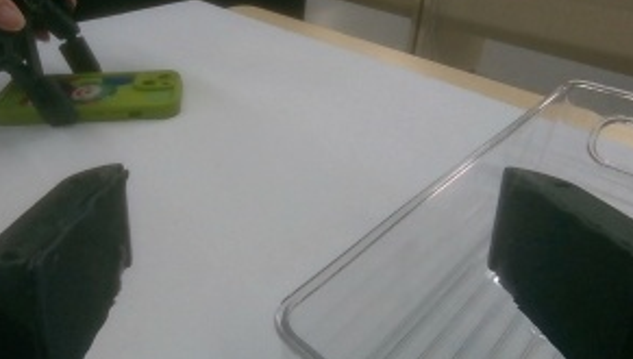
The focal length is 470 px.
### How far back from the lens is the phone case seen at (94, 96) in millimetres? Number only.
364

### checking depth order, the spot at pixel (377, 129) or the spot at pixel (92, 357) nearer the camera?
spot at pixel (92, 357)

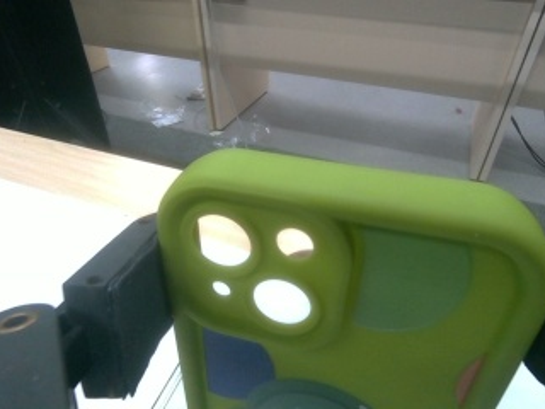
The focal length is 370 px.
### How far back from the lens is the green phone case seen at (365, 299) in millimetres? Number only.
75

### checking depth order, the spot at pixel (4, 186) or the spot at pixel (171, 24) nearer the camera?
spot at pixel (4, 186)

